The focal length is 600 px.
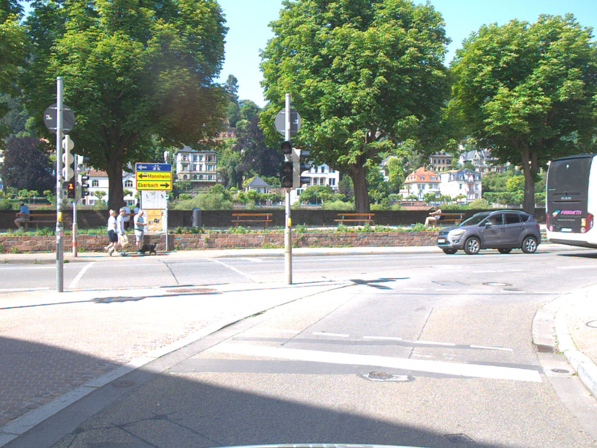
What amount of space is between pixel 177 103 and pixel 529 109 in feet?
67.0

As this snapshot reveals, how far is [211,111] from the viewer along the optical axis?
30815 mm

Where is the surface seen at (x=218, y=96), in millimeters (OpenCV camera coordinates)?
(-3932, -5971, 29554)

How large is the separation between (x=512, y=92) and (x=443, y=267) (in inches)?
870

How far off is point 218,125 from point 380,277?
53.6 feet

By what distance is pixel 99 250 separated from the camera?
81.7 feet

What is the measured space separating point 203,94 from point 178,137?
3903mm

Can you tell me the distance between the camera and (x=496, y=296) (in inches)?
490

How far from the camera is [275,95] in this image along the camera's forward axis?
33.9m

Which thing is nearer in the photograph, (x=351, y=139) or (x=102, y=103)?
(x=102, y=103)

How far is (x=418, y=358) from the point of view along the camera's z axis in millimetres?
7045

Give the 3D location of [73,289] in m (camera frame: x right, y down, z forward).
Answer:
(-4.99, 1.38, 13.35)

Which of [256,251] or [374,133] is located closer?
[256,251]

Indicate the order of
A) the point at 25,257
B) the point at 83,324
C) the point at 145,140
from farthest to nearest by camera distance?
1. the point at 145,140
2. the point at 25,257
3. the point at 83,324

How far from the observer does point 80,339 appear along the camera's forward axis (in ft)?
24.2

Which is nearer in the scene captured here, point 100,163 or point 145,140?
point 100,163

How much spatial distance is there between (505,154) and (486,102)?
3.89 meters

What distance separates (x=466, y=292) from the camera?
13.1m

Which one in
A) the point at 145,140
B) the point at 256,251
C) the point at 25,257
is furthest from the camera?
the point at 145,140

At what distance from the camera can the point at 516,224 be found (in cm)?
2437

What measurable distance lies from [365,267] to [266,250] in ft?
27.5

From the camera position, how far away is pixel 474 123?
3753cm

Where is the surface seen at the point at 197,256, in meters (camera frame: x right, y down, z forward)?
(-3.99, 1.22, 23.69)
